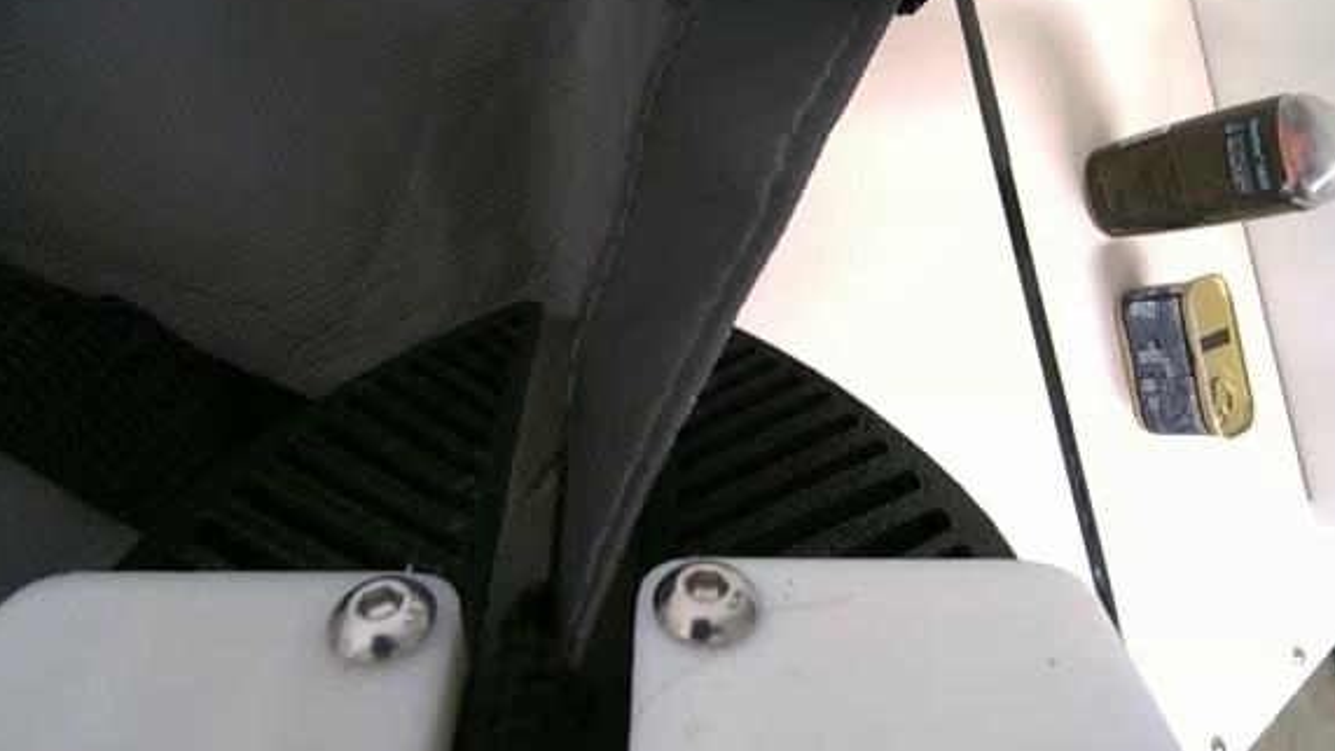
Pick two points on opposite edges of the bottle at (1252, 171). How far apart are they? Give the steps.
Actual size ≈ 6.2 cm
Endpoints: (1239, 109), (1262, 217)
Apparent size = √((1262 − 1239)² + (217 − 109)²) = 110 px
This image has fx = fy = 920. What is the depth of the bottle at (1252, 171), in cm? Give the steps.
Distance = focal length × actual size ÷ apparent size = 920 × 6.2 ÷ 110 = 51.9 cm
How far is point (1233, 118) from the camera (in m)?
0.512
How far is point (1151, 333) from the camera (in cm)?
56.0
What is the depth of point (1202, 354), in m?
0.549
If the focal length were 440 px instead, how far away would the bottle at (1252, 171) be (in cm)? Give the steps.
Distance = focal length × actual size ÷ apparent size = 440 × 6.2 ÷ 110 = 24.8 cm
